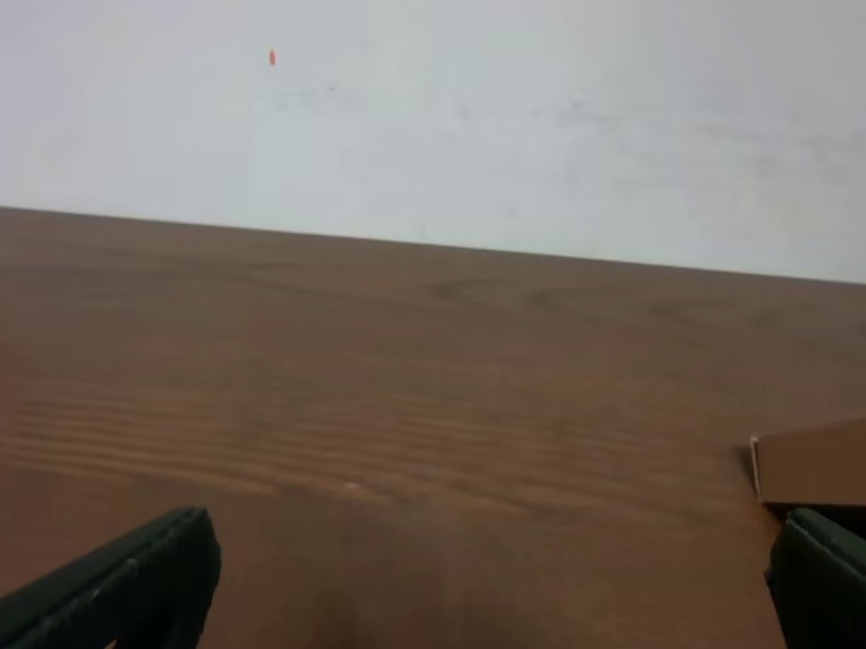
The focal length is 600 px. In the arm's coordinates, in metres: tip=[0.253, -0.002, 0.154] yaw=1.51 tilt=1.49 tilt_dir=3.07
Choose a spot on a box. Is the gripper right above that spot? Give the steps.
Box: pixel (861, 466)
Where the gripper would land: below the image
Offset right in the image ~ 0.180 m
Offset up in the image ~ 0.135 m
Image right, in the arm's axes = (cos(yaw), sin(yaw)) = (cos(1.51), sin(1.51)) = (0.061, 0.998)
Image up, in the arm's axes = (-sin(yaw), cos(yaw)) = (-0.998, 0.061)
Move = offset right * image right + offset up * image up = 0.180 * (0.061, 0.998) + 0.135 * (-0.998, 0.061) = (-0.124, 0.188) m
Goal = tip + move = (0.253, -0.002) + (-0.124, 0.188) = (0.129, 0.186) m
Distance to move = sqrt((-0.124)**2 + 0.188**2) = 0.225 m
Lined up (within 0.02 m)? 0.225 >= 0.02, so no
